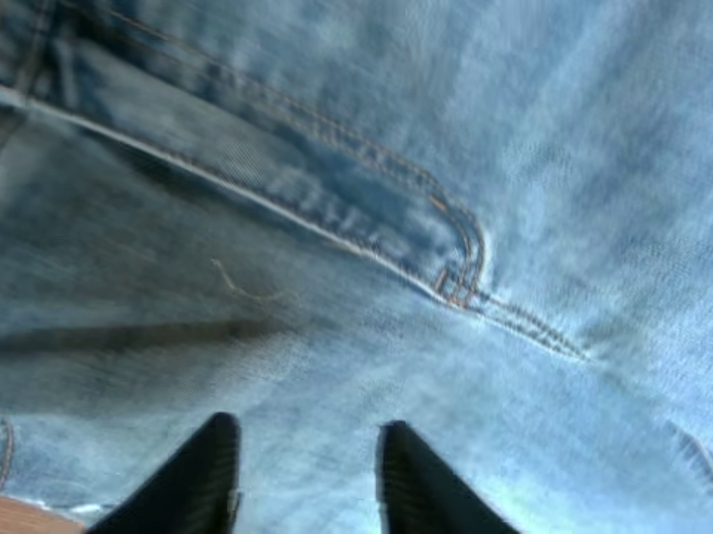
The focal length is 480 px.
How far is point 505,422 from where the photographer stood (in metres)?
0.229

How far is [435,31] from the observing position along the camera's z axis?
14.4cm

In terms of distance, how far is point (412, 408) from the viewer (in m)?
0.211

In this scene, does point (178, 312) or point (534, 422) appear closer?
point (178, 312)

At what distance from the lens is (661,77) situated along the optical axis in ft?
0.529

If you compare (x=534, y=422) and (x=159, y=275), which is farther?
(x=534, y=422)

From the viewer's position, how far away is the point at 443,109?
15.6cm

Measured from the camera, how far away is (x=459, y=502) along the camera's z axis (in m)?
0.063

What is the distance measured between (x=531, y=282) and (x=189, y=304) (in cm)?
12.7

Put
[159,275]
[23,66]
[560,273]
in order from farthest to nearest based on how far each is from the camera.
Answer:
[560,273] > [159,275] > [23,66]

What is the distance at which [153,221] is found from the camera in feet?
0.508

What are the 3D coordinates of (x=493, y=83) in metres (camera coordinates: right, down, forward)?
(0.042, -0.057, 0.154)

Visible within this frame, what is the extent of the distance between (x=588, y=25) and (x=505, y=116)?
3.4 centimetres

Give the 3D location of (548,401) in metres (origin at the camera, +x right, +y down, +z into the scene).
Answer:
(0.087, 0.061, 0.226)

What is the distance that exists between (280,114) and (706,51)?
134 mm

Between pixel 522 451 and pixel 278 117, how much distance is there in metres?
0.198

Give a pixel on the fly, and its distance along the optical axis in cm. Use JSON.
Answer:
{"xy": [459, 254], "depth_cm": 17.5}

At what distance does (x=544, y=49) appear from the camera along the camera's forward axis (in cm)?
15.2
